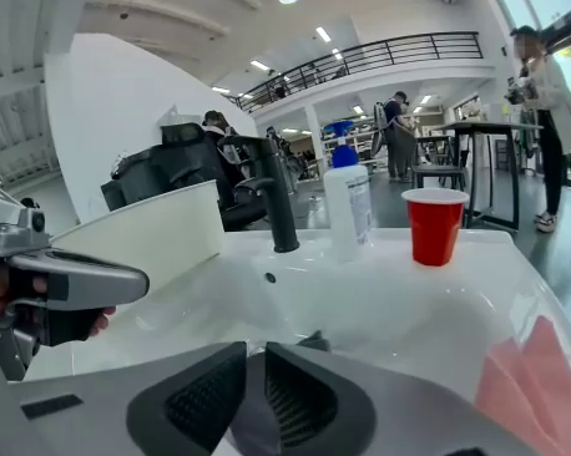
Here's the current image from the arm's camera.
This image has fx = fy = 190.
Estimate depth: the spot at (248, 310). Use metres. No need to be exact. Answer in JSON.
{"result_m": 0.32}
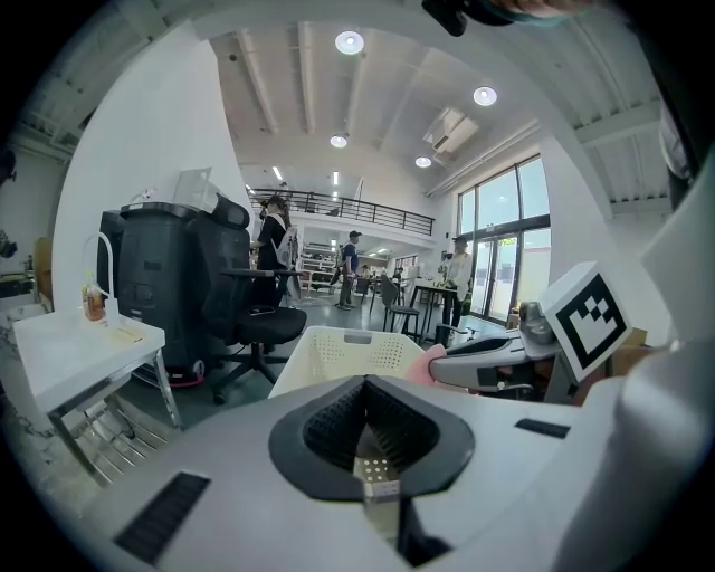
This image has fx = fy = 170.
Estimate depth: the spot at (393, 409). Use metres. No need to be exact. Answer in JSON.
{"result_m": 0.07}
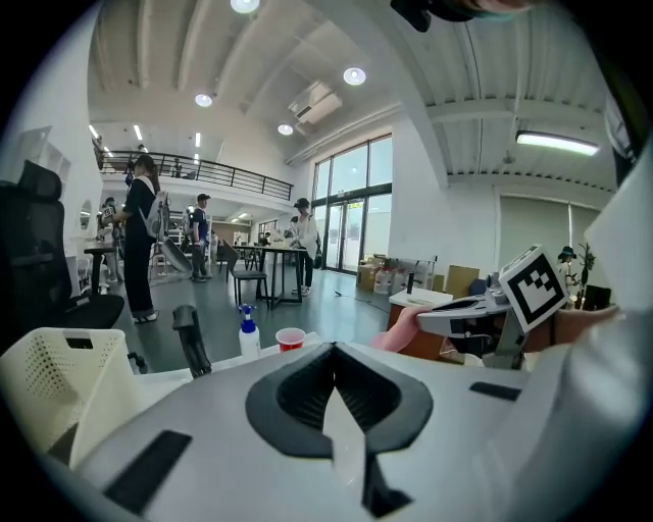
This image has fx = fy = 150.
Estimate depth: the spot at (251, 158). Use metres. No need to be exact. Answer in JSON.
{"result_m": 4.78}
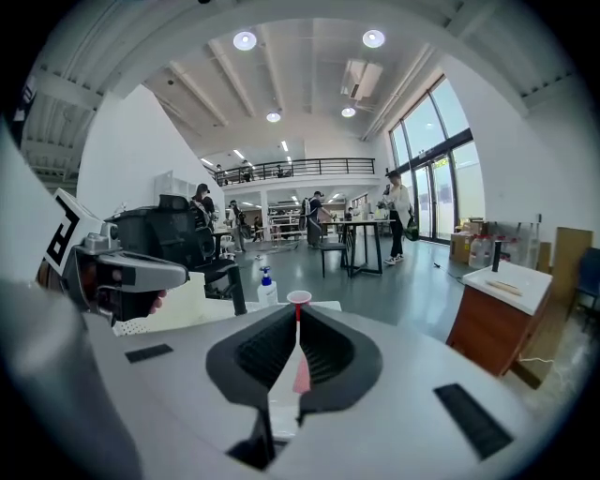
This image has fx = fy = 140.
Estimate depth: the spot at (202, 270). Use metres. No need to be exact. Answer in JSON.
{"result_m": 1.05}
